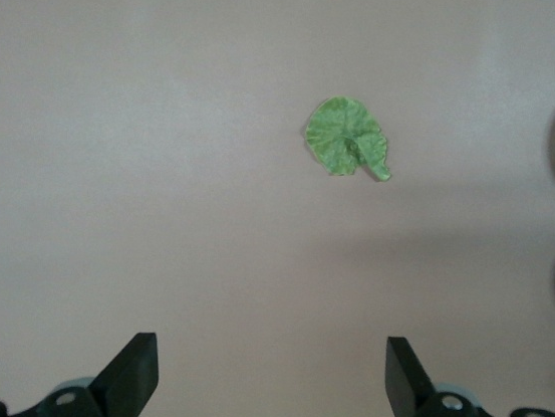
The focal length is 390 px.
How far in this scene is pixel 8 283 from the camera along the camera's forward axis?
0.643 meters

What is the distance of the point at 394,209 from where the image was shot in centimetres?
59.6

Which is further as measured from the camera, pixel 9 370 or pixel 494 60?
pixel 9 370

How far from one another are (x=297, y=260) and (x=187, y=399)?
0.988 feet

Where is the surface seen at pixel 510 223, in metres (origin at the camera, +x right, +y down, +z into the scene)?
(0.366, 0.024, 0.589)

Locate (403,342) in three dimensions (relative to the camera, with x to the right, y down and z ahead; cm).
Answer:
(4.6, 4.9, 14.0)

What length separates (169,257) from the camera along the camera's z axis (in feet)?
2.046

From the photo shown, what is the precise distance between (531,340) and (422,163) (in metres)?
0.346

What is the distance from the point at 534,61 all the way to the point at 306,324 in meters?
0.531

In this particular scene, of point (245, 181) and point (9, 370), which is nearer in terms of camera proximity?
point (245, 181)

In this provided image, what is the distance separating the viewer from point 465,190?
23.08 inches

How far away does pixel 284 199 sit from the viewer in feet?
1.977

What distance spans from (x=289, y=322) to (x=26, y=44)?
0.580 meters

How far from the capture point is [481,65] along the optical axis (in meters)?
0.562

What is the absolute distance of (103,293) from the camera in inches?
25.08

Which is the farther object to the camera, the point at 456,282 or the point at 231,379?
the point at 231,379

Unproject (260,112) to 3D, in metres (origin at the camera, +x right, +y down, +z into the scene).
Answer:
(-0.025, -0.145, 0.588)

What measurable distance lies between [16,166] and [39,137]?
5.9 centimetres

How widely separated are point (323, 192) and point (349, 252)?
10.4 centimetres

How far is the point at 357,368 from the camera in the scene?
632 mm

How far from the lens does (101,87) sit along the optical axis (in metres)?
0.595
